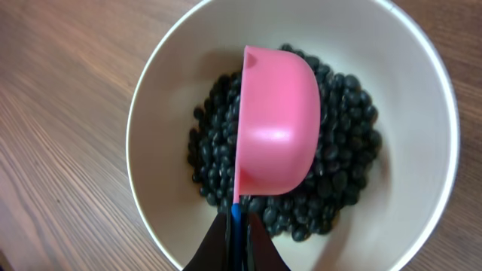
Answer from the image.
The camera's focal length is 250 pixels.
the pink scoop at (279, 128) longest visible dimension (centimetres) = 6.4
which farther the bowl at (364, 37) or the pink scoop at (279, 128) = bowl
